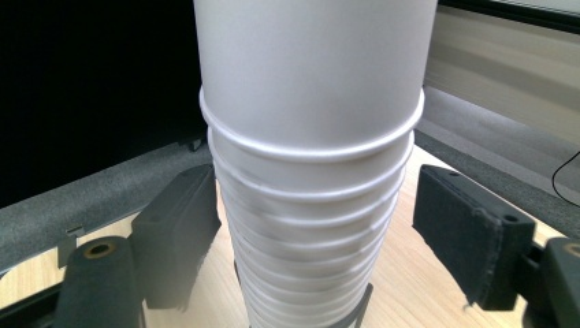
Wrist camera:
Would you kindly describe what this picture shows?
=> A tall stack of white cups stands between two dark gripper jaws, above a light wood-look surface with grey edging behind it.
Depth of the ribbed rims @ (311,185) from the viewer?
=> roughly 9.6 cm
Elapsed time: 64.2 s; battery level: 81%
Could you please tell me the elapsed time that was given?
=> The elapsed time given is 64.2 s.
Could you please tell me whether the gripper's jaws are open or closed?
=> Open, set apart
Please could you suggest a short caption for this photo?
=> Stacked white cups between gripper jaws
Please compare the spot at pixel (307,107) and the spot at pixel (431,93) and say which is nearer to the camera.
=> the spot at pixel (307,107)
